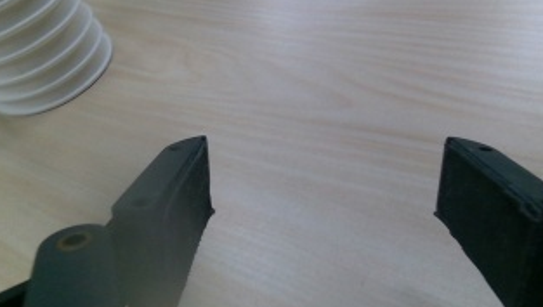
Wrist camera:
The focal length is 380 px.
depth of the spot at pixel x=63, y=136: 227mm
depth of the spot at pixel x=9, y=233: 191mm
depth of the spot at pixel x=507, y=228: 73mm
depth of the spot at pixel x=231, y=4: 279mm
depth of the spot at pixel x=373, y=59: 214mm
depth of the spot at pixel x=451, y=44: 209mm
